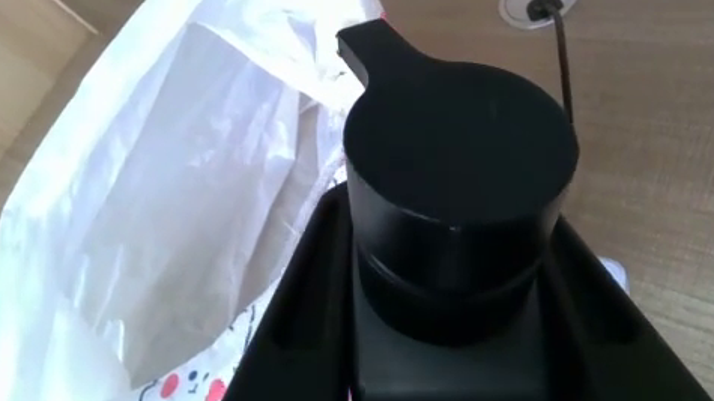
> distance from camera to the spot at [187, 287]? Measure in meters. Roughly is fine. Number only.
0.37
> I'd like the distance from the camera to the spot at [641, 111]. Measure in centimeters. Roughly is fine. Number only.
27
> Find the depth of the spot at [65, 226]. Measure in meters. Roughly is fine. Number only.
0.34
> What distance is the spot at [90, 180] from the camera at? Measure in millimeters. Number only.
341
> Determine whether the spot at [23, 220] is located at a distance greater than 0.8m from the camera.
No
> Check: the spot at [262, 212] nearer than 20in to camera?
Yes
